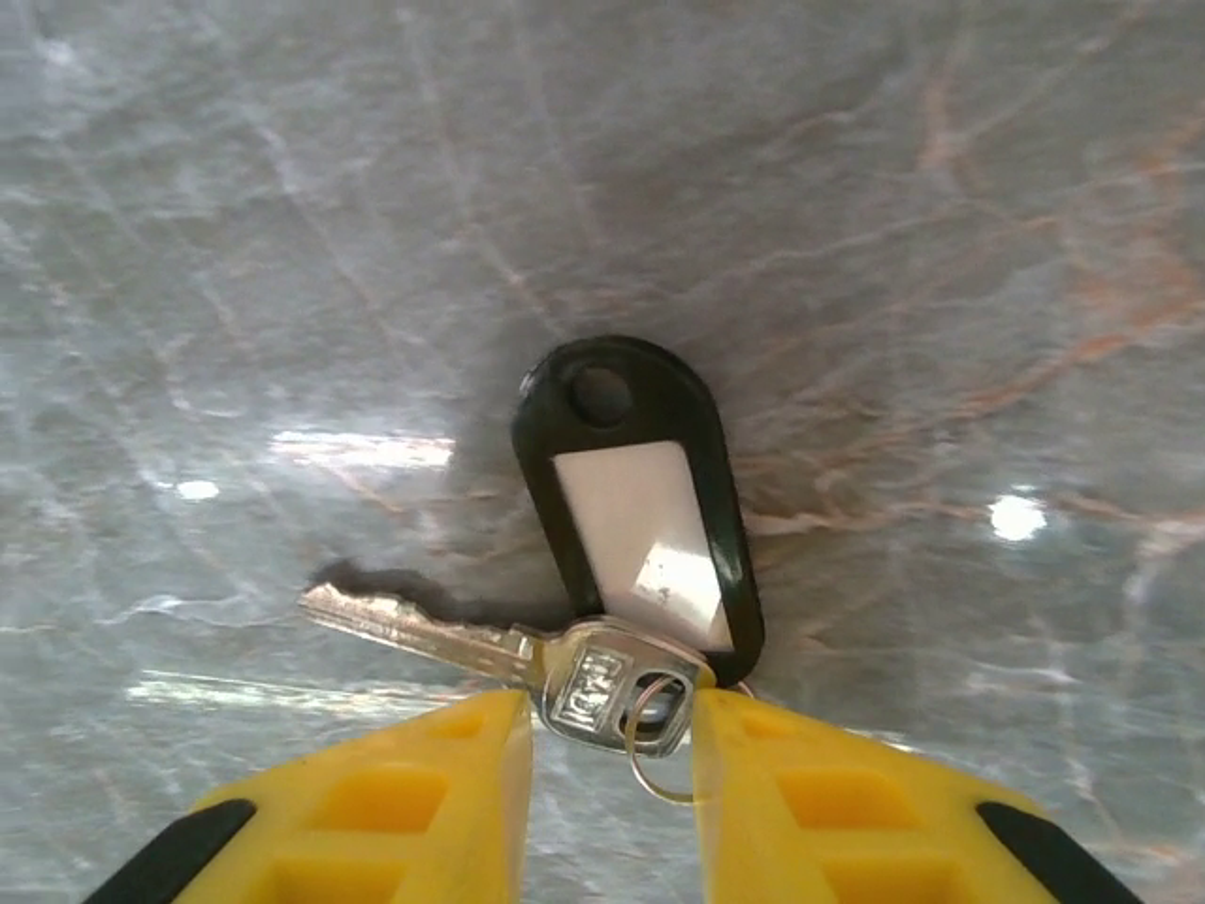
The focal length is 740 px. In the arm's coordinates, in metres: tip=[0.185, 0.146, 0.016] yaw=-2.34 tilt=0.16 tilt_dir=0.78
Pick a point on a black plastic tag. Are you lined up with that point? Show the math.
Black plastic tag: at (641, 500)
Going straight down, the gripper lands at: (613, 722)
Gap right in the image ≈ 0.003 m
Gap up in the image ≈ 0.032 m
Image right, in the arm's axes = (cos(yaw), sin(yaw)) = (cos(-2.34), sin(-2.34)) = (-0.696, -0.718)
Image up, in the arm's axes = (-sin(yaw), cos(yaw)) = (0.718, -0.696)
Move = gap right × image right + gap up × image up = 0.003 × (-0.696, -0.718) + 0.032 × (0.718, -0.696) = (0.021, -0.024) m
Goal = tip + move = (0.185, 0.146) + (0.021, -0.024) = (0.206, 0.122) m
Distance to move = √(0.021² + (-0.024)²) = 0.032 m
Lined up (within 0.02 m)? 0.032 ≥ 0.02, so no
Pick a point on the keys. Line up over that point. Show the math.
Keys: at (588, 678)
Going straight down, the gripper lands at: (613, 722)
Gap right in the image ≈ -0.003 m
Gap up in the image ≈ 0.008 m
Image right, in the arm's axes = (cos(yaw), sin(yaw)) = (cos(-2.34), sin(-2.34)) = (-0.696, -0.718)
Image up, in the arm's axes = (-sin(yaw), cos(yaw)) = (0.718, -0.696)
Move = gap right × image right + gap up × image up = -0.003 × (-0.696, -0.718) + 0.008 × (0.718, -0.696) = (0.008, -0.003) m
Goal = tip + move = (0.185, 0.146) + (0.008, -0.003) = (0.193, 0.143) m
Distance to move = √(0.008² + (-0.003)²) = 0.009 m
Lined up before the move (within 0.02 m)? 0.009 < 0.02, so yes
